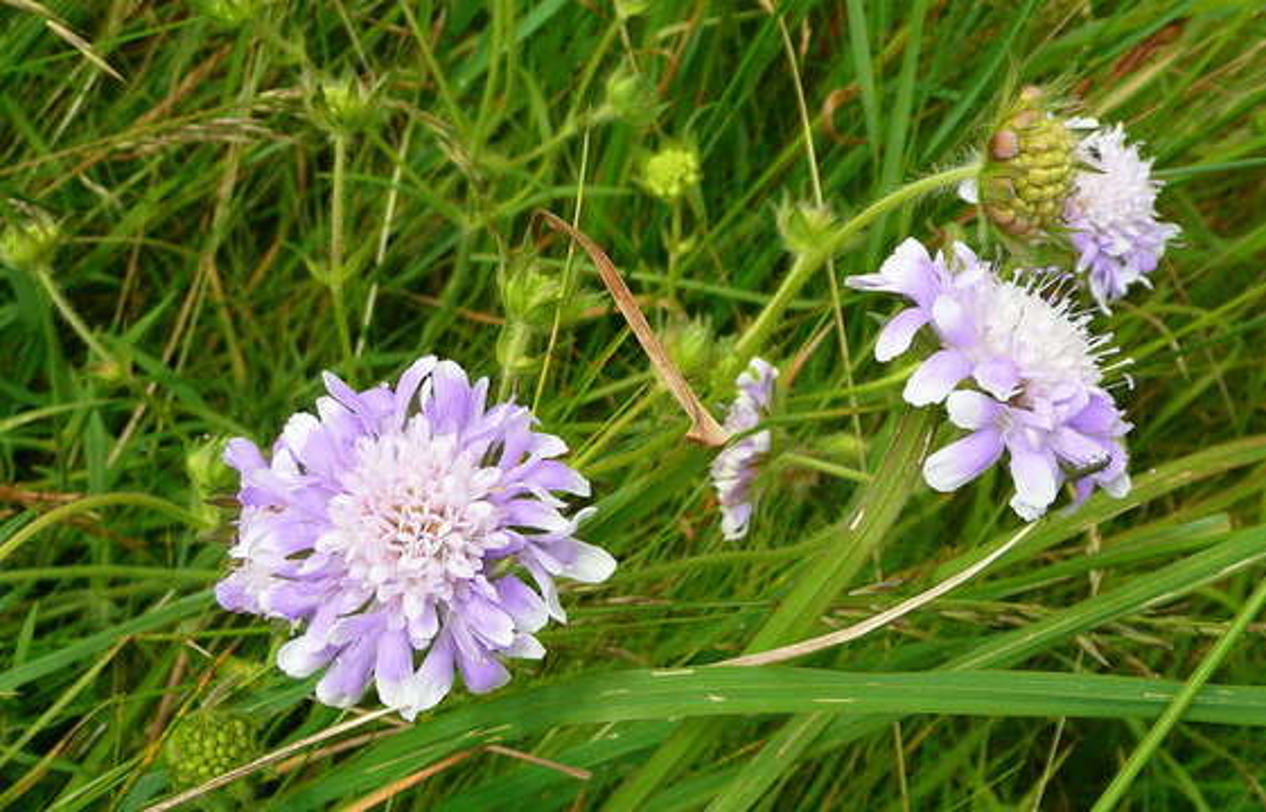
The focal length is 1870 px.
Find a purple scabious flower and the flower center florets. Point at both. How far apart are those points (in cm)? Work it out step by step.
Purple scabious flower: pixel (407, 537), depth ≈ 15.9 cm
Flower center florets: pixel (414, 515), depth ≈ 16.0 cm
Offset across the image ≈ 0.2 cm
Depth offset = 16.0 − 15.9 = 0.1 cm
Total distance = √(offset across the image² + depth offset²) = √(0.2² + 0.1²) = 0.2 cm
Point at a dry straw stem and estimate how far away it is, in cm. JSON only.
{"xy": [881, 616], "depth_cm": 17.4}
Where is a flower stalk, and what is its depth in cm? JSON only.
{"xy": [831, 251], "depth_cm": 18.4}
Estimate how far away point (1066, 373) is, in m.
0.176
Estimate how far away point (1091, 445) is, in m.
0.174
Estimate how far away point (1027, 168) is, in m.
0.181
